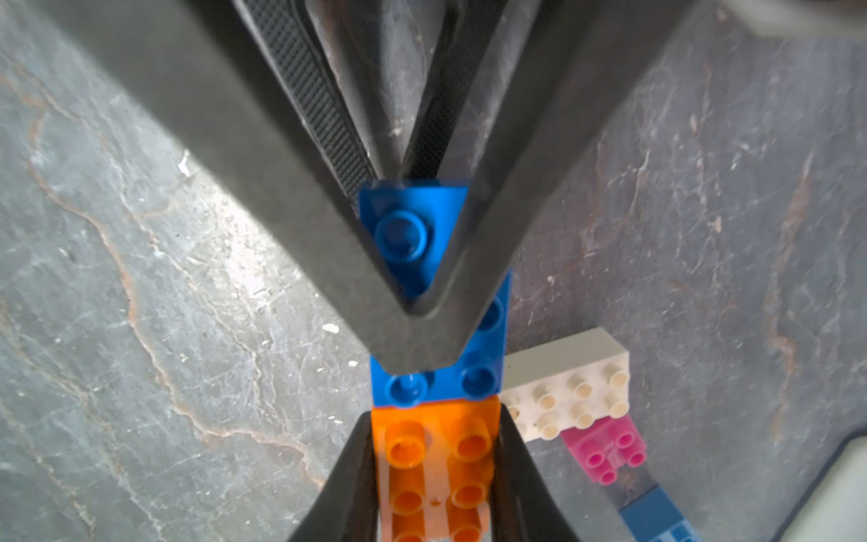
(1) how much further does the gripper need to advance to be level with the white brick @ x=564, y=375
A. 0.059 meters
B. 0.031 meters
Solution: B
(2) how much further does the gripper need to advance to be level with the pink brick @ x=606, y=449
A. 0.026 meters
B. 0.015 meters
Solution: A
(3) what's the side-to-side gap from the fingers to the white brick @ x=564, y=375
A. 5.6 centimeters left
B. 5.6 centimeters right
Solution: B
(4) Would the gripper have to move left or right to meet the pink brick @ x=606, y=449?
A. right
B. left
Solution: A
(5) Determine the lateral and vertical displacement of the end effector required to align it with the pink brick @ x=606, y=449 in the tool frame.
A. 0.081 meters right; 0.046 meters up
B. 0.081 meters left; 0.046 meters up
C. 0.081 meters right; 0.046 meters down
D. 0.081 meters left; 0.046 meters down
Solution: C
